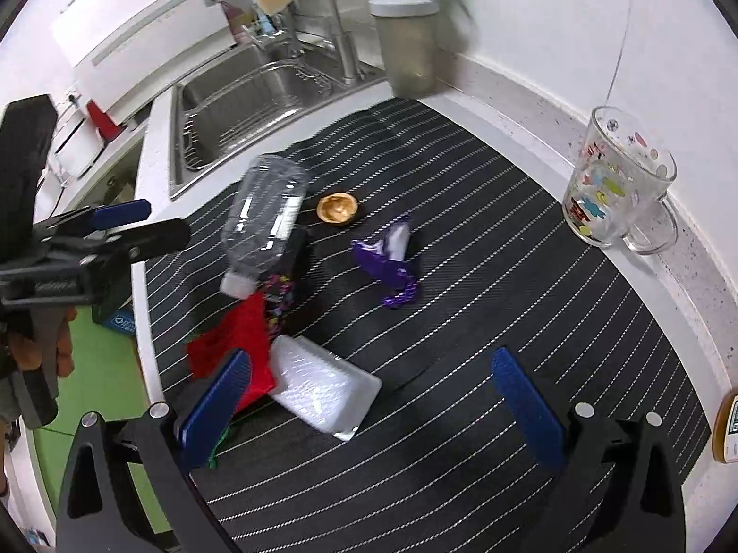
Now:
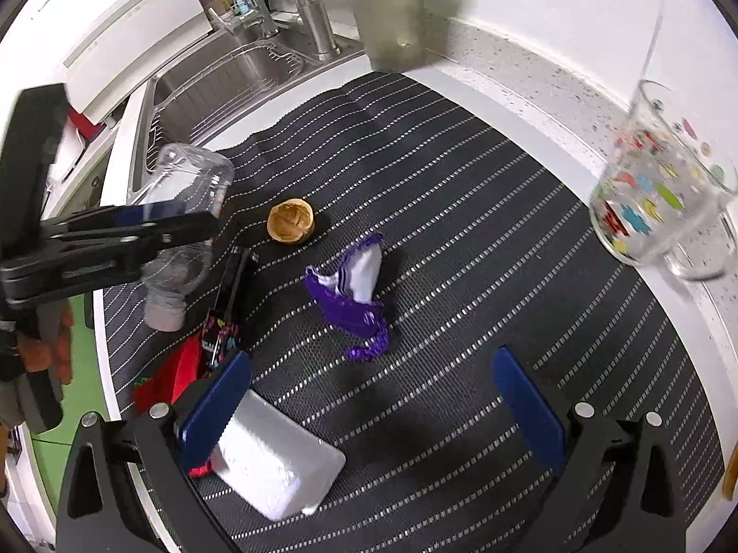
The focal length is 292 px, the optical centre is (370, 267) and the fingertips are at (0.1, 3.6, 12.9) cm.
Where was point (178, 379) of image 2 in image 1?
[239, 329]
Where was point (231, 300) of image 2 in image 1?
[291, 264]
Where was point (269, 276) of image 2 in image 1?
[322, 247]
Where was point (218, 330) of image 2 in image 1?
[281, 285]
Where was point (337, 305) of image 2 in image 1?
[379, 263]
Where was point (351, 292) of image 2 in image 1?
[389, 253]
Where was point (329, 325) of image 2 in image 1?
[372, 280]
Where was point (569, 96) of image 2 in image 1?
[550, 120]
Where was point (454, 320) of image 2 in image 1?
[461, 280]
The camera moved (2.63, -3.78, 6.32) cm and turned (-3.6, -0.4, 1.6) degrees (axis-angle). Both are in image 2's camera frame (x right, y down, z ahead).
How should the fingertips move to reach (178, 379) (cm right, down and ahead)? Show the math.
Match in image 1: (239, 329)
Lens distortion: too large to triangulate
Depth by eye ~ 14.1 cm
Right of the camera ~ -11.8 cm
Down from the camera ~ 6.9 cm
From the fingertips = (right, down, depth) - fingertips = (-11.8, 6.9, 14.1) - (0.1, 3.6, 12.9) = (-11.9, 3.3, 1.2) cm
Between the fingers? no
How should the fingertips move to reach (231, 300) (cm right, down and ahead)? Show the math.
Match in image 1: (291, 264)
Lens distortion: too large to triangulate
Depth by eye ~ 17.1 cm
Right of the camera ~ -8.9 cm
Down from the camera ~ 2.1 cm
From the fingertips = (right, down, depth) - fingertips = (-8.9, 2.1, 17.1) - (0.1, 3.6, 12.9) = (-9.0, -1.5, 4.2) cm
Between the fingers? no
